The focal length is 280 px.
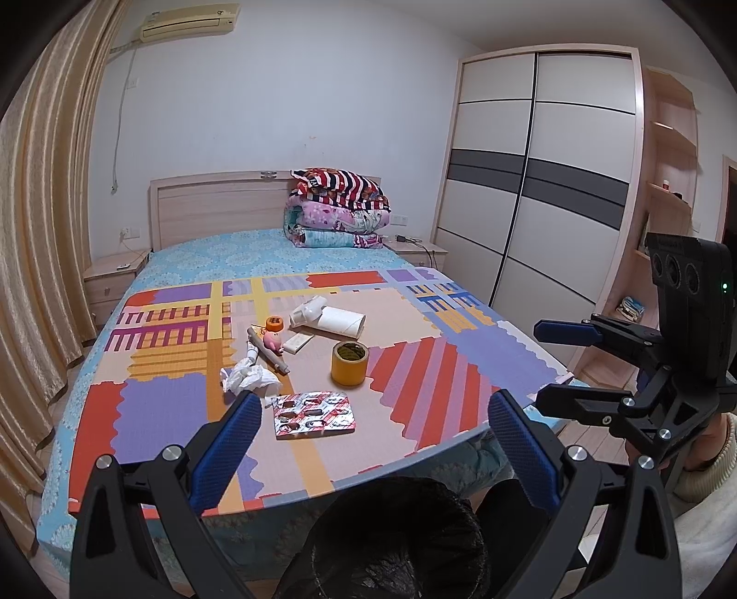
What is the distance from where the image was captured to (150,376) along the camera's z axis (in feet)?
0.952

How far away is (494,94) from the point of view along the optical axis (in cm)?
165.7

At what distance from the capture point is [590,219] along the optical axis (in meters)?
1.303

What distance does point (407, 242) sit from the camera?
2338 mm

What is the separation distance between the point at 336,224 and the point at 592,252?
64.01 inches

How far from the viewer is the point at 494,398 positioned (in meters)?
0.107

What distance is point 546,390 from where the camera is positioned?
0.116m

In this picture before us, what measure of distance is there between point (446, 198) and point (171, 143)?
2.342 m

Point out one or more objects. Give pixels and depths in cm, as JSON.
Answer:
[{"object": "black-lined trash bin", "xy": [392, 544], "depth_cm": 36.4}, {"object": "used pill blister pack", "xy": [314, 414], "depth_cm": 29.9}, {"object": "white cardboard tube", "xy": [341, 320], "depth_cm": 44.3}, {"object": "crumpled white tissue", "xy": [249, 377], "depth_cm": 31.5}, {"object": "yellow tape roll", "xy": [349, 363], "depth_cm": 34.4}, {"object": "colourful foam mat", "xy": [415, 378], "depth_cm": 39.2}]

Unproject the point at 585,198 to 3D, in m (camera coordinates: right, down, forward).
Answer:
(1.309, -0.733, 1.299)

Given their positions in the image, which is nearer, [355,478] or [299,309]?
[355,478]

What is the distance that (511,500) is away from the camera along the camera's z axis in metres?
0.421

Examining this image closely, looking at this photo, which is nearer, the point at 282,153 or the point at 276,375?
the point at 276,375

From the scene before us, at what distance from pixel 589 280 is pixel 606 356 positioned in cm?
64.1

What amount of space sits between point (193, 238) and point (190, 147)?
0.676m

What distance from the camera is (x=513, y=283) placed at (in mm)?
1925

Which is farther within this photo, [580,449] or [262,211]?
[262,211]

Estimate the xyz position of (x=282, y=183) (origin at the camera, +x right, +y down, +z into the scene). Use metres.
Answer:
(-0.679, -0.956, 1.806)
